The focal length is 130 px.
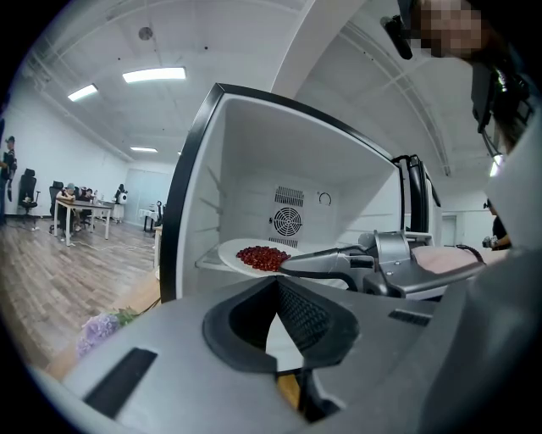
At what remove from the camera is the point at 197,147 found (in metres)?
0.120

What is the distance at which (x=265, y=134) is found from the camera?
0.642ft

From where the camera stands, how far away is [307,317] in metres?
0.066

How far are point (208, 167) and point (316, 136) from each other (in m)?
0.175

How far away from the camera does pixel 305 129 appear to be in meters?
0.175

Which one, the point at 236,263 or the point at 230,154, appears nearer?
the point at 236,263

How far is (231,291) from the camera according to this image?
7.6cm

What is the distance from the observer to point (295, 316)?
3.06 inches

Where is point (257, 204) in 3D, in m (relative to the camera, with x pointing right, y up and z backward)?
(-0.042, 0.029, -0.335)

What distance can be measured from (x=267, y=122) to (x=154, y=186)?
239.20 inches

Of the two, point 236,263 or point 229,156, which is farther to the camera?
point 229,156

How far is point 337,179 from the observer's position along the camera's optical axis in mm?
325

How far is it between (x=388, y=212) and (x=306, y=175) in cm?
22.4

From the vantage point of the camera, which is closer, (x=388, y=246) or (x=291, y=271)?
(x=388, y=246)

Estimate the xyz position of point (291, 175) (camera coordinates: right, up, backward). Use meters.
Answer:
(0.054, 0.116, -0.353)

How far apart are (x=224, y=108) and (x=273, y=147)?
0.119 meters

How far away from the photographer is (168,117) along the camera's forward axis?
2.418 meters
